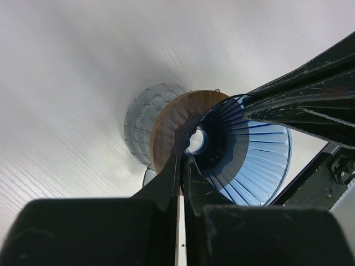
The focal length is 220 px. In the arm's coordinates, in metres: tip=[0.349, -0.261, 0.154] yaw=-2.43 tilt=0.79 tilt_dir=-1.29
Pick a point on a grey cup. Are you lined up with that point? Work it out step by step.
Grey cup: pixel (141, 116)
Where the gripper would land if it went straight down: (140, 132)
Gap right in the image ≈ -0.002 m
Gap up in the image ≈ 0.022 m
Image right, in the arm's axes = (cos(yaw), sin(yaw)) = (cos(-2.43), sin(-2.43)) = (-0.757, -0.653)
Image up, in the arm's axes = (-sin(yaw), cos(yaw)) = (0.653, -0.757)
Move = gap right × image right + gap up × image up = -0.002 × (-0.757, -0.653) + 0.022 × (0.653, -0.757) = (0.016, -0.015) m
Target = tip + move = (0.349, -0.261) + (0.016, -0.015) = (0.365, -0.276) m
Length of the move = √(0.016² + (-0.015)²) = 0.022 m
Lined up (within 0.02 m)? 0.022 ≥ 0.02, so no
